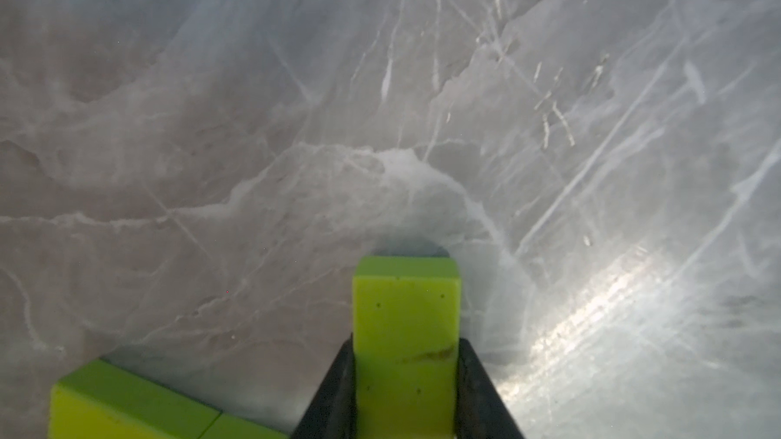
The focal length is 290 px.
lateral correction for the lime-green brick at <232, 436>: left
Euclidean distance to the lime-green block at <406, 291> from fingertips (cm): 3
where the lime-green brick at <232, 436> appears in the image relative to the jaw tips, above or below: below
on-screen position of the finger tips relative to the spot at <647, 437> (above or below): above
